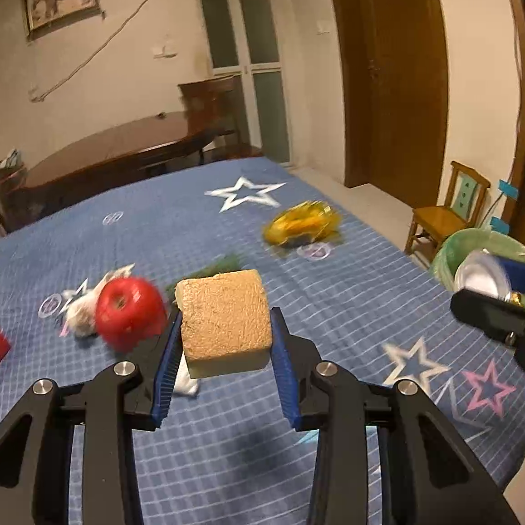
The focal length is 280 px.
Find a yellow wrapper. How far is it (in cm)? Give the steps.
Pixel: (301, 223)
Edge pixels: (298, 203), (305, 243)
Size in pixels = sqrt((305 - 298)^2 + (243 - 203)^2) = 41 px
True size ≈ 5.6 cm
Depth = focal length * true size / size in pixels = 280 * 5.6 / 41 = 38.2 cm
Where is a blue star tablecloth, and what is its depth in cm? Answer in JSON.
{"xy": [353, 298], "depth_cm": 28.4}
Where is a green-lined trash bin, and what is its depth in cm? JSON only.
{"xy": [467, 244], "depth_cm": 34.4}
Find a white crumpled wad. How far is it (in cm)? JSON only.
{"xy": [81, 314], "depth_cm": 27.4}
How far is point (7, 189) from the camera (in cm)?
154.1
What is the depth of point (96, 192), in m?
0.99
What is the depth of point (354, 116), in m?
1.73
